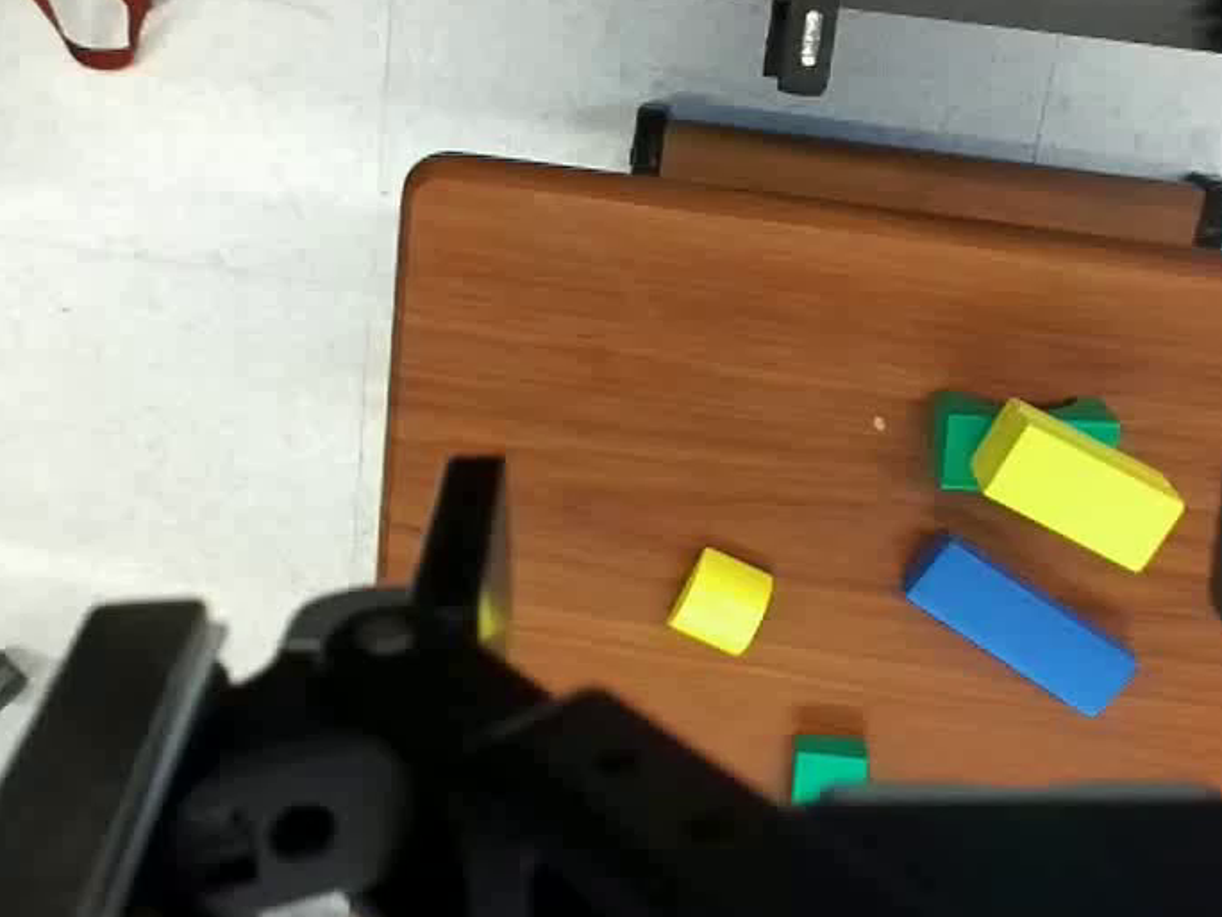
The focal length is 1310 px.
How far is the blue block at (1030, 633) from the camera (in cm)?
50.8
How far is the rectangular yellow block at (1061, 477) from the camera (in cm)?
42.8
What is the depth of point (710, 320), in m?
0.520
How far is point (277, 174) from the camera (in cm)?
138.7
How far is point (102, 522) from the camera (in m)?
1.541
